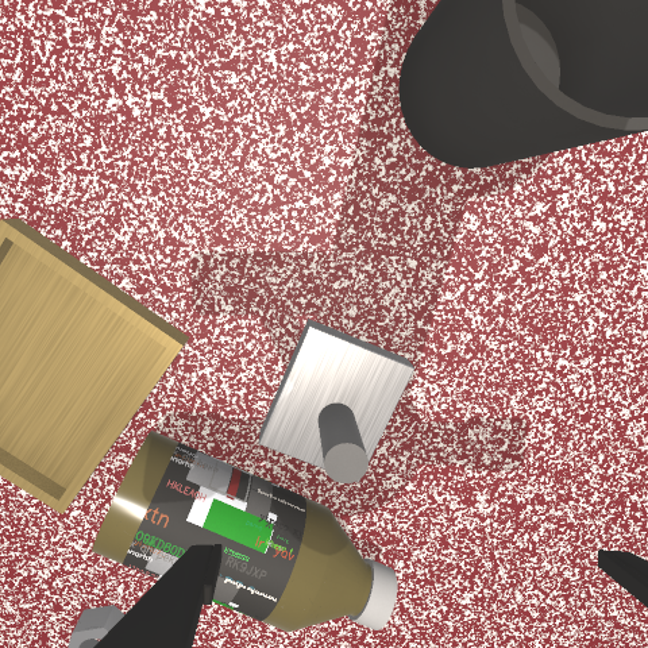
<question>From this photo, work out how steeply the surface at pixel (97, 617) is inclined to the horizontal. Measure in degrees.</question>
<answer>90 deg</answer>
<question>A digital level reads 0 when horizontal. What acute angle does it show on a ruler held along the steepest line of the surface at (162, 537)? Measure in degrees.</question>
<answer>11 deg</answer>
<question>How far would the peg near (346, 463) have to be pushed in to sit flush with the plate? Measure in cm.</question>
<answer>4.4 cm</answer>
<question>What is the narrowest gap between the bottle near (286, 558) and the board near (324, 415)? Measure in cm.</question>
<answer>1.5 cm</answer>
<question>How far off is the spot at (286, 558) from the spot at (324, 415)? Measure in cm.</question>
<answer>6.6 cm</answer>
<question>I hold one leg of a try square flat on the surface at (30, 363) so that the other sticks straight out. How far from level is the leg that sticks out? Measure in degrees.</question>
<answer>90 deg</answer>
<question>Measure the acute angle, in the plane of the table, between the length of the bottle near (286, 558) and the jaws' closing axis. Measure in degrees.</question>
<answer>24 deg</answer>
